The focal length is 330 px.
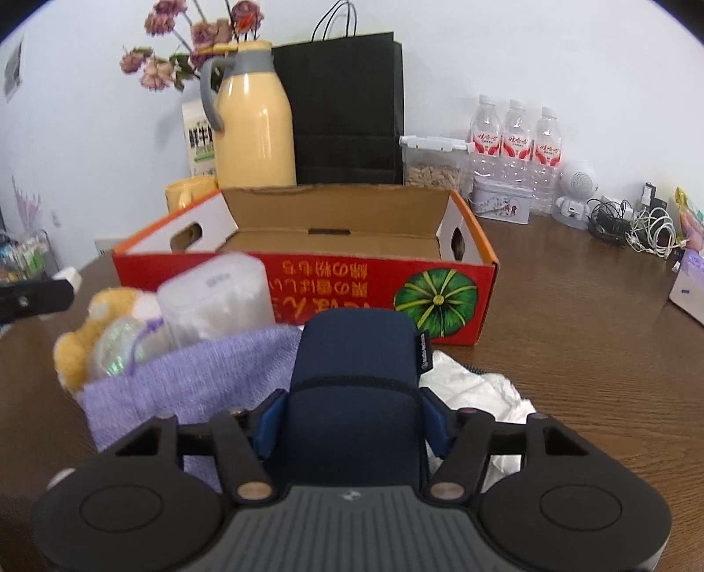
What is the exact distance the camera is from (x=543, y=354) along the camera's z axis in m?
0.232

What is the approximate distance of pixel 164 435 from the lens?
7.4 centimetres

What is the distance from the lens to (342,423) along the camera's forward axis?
0.114 m

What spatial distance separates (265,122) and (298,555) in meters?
0.532

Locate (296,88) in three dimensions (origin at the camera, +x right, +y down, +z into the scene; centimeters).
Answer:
(-10.4, -43.0, 49.9)

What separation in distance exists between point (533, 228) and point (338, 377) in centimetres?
50.8

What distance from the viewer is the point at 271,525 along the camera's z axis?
46mm

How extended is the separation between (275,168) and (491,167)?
392mm

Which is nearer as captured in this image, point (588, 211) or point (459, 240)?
point (459, 240)

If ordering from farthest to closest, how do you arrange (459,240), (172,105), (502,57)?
(172,105)
(502,57)
(459,240)

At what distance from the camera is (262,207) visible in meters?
0.429

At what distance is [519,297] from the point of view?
0.998 ft

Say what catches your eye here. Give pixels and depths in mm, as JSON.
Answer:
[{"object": "white crumpled cloth", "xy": [475, 387], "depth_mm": 171}, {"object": "navy fabric pouch", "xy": [356, 374], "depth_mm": 129}, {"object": "yellow plush toy", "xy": [88, 334], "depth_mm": 179}, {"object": "purple knitted cloth", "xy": [189, 383], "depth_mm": 142}]

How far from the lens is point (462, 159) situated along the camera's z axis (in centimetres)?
47.4

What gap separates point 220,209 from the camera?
1.362ft

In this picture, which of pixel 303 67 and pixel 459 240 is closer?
pixel 459 240

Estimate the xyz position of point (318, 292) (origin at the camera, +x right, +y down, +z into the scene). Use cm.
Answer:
(-2.4, -1.8, 23.0)

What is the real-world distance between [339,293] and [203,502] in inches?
7.37
